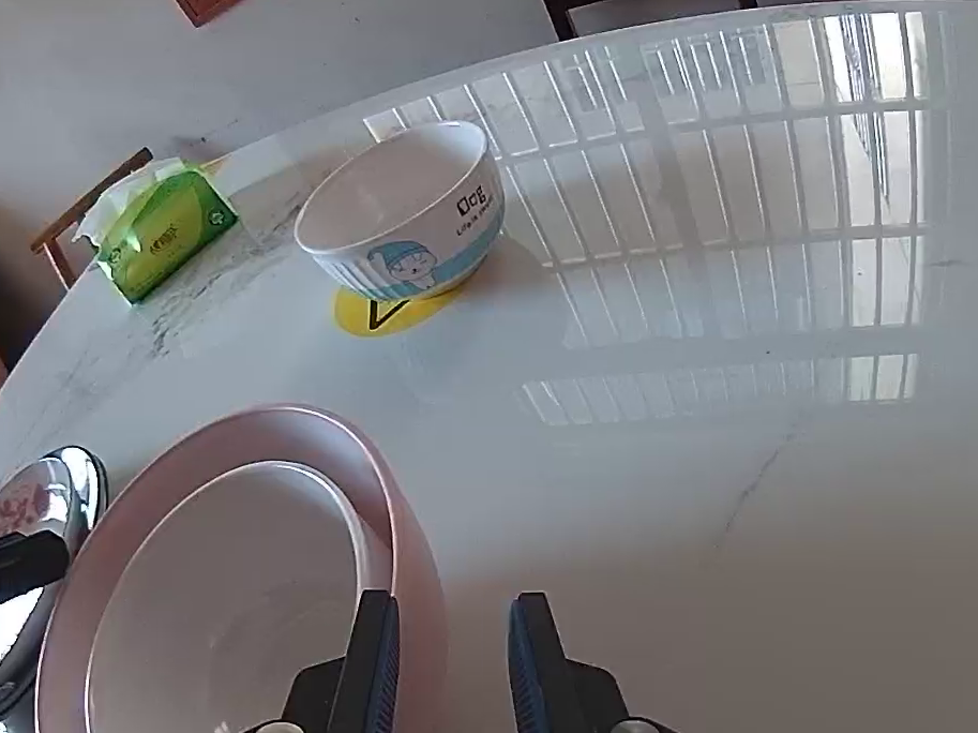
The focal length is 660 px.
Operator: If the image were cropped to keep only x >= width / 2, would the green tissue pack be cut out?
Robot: yes
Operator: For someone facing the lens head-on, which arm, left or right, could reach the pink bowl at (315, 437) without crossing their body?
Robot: right
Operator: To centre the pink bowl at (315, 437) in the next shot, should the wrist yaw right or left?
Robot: left
